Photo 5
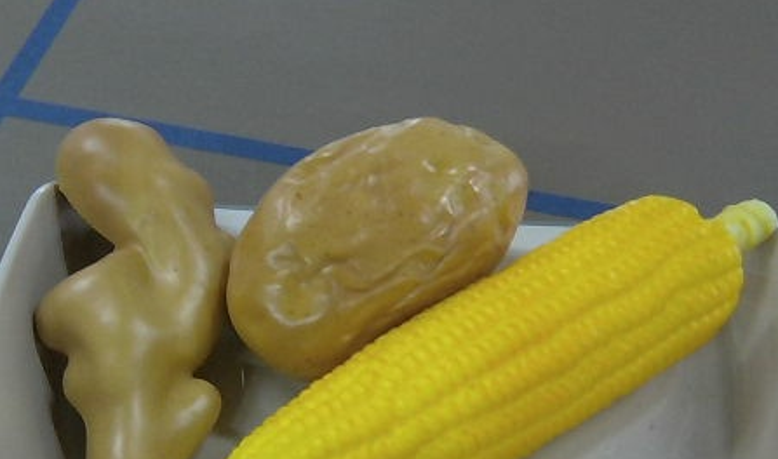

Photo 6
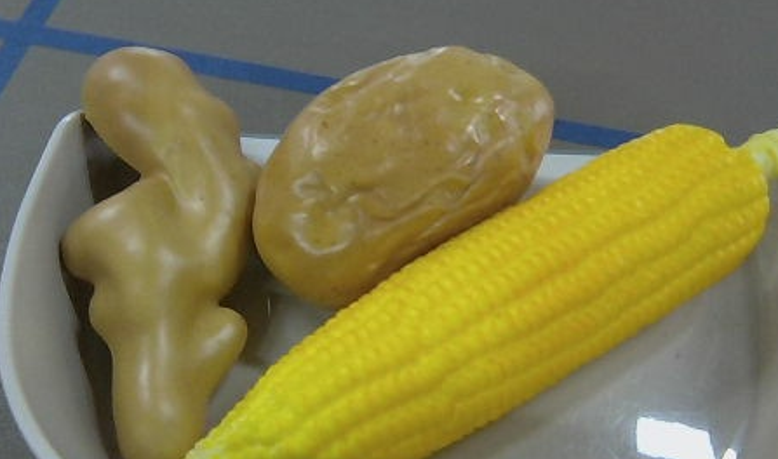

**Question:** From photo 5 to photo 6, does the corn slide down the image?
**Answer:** No

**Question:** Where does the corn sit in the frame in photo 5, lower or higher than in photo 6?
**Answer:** Lower

